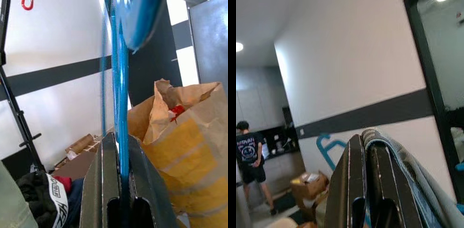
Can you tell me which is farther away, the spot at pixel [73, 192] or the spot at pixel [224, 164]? spot at pixel [73, 192]
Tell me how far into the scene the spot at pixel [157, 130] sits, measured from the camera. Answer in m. 0.338
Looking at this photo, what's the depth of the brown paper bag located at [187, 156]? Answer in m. 0.271
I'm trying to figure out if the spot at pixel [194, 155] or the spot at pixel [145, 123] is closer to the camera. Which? spot at pixel [194, 155]
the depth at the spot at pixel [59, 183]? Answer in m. 0.356
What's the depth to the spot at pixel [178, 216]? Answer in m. 0.297
